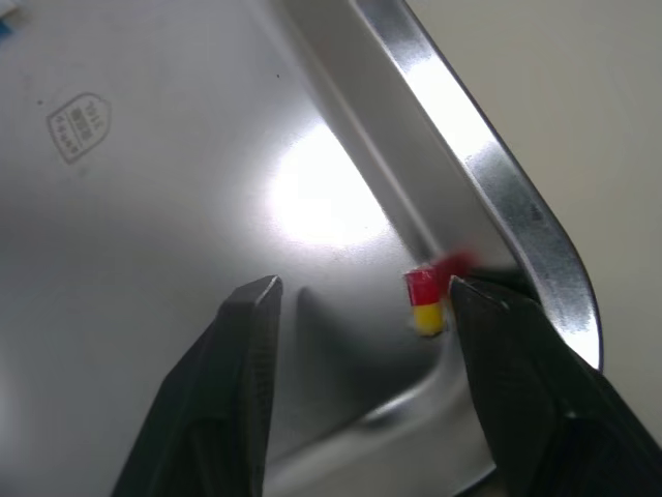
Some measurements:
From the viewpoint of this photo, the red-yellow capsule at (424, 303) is 10.9 centimetres away.
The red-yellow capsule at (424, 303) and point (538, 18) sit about 8.4 centimetres from each other.
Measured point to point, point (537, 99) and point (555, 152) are 1.5 centimetres apart.
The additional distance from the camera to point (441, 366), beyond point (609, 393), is 4.4 centimetres.
